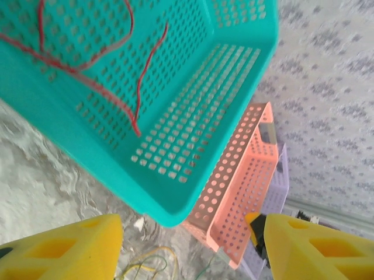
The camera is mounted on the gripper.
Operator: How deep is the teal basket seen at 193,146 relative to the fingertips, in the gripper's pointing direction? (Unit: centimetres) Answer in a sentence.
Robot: Along the gripper's pointing direction, the teal basket seen at 193,146 lies ahead of the fingertips by 17.3 centimetres.
